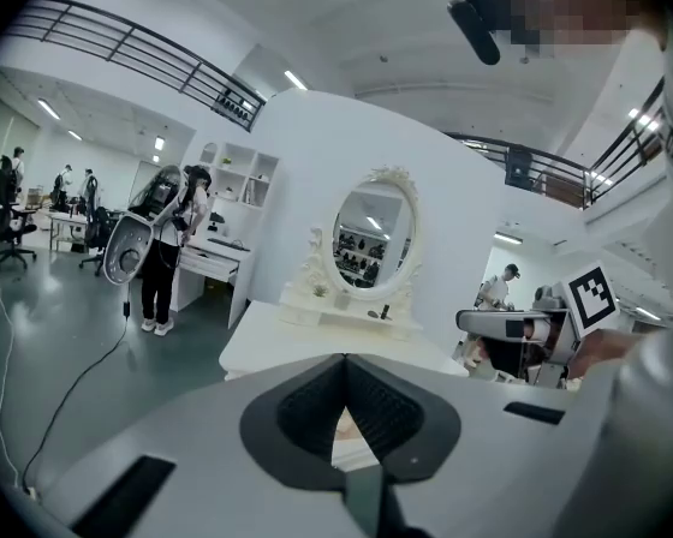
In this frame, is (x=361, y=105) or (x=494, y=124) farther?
(x=494, y=124)

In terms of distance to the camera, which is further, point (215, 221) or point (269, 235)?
point (215, 221)

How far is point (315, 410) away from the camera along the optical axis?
0.071 m

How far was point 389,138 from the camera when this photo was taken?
1.407m

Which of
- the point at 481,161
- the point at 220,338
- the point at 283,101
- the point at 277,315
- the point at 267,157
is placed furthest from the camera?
the point at 283,101

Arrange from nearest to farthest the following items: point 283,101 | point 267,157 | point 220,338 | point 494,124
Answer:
point 220,338 → point 267,157 → point 283,101 → point 494,124

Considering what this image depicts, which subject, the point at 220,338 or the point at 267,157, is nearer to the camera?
the point at 220,338

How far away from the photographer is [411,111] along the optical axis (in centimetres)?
426.6

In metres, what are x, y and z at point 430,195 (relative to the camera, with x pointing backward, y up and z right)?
(-1.189, 0.553, 0.699)

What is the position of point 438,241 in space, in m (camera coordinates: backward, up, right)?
(-1.144, 0.187, 0.705)

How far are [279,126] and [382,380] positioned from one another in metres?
3.432

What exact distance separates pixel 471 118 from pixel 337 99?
15.242 feet

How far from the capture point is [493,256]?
2.890 m

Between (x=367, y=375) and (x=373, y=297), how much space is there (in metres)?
0.874

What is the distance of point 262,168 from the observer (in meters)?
1.918

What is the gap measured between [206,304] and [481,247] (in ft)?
9.304

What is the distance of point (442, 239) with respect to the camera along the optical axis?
1128 mm

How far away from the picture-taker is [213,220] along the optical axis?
101.37 inches

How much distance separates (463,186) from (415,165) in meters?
0.425

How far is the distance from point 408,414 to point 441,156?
1.655 m

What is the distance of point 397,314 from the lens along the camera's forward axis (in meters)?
0.954

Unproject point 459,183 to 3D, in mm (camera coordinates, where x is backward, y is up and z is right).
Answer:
(-1082, 631, 896)

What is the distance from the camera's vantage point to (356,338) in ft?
2.573
